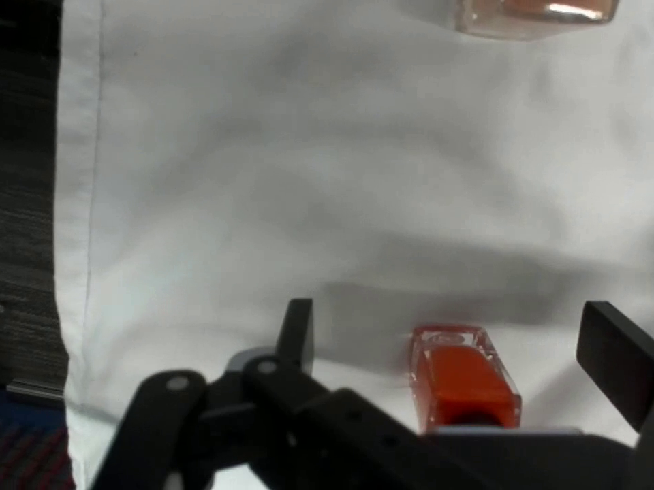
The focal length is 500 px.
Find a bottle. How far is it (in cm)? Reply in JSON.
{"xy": [464, 392], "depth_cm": 14.4}
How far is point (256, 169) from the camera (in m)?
0.160
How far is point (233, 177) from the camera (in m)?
0.160
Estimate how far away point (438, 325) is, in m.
0.180
